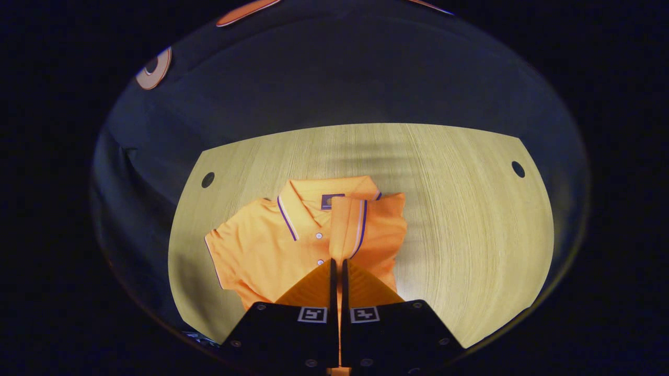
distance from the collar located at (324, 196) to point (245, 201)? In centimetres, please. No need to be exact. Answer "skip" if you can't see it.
17 centimetres
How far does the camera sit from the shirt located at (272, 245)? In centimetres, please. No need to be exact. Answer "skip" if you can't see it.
26 centimetres
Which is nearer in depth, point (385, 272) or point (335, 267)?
point (335, 267)
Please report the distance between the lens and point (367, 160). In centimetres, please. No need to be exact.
32 centimetres
